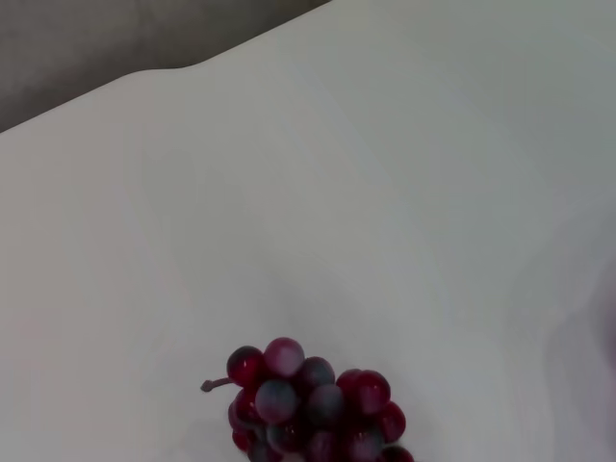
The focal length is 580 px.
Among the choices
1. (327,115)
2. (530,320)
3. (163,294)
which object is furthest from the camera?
(327,115)

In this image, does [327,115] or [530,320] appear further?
[327,115]

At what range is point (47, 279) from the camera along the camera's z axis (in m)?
0.389

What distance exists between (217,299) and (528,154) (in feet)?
0.722

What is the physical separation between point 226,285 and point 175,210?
7.3 cm

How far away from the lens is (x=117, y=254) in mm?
392

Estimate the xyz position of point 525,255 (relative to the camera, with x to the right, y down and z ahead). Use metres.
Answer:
(0.130, 0.013, 0.345)

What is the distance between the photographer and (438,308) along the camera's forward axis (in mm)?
336

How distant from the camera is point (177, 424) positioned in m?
0.323

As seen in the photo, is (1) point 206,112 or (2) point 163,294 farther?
(1) point 206,112

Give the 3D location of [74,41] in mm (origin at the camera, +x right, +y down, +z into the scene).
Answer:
(-185, -157, 483)

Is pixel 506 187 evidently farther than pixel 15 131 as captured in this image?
No

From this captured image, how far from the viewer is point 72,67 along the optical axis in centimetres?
49.8

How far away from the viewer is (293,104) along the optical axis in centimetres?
44.1

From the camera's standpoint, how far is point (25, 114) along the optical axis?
0.511m

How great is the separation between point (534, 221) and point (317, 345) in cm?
15.0

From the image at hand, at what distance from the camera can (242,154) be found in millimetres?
422

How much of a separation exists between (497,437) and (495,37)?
0.294 metres

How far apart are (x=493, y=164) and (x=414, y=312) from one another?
0.387 feet

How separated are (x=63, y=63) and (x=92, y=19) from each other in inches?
1.80

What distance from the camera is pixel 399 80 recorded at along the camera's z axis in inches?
17.17

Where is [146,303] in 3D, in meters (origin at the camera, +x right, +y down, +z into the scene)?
(-0.097, 0.044, 0.368)

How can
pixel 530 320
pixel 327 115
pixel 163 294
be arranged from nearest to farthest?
pixel 530 320, pixel 163 294, pixel 327 115
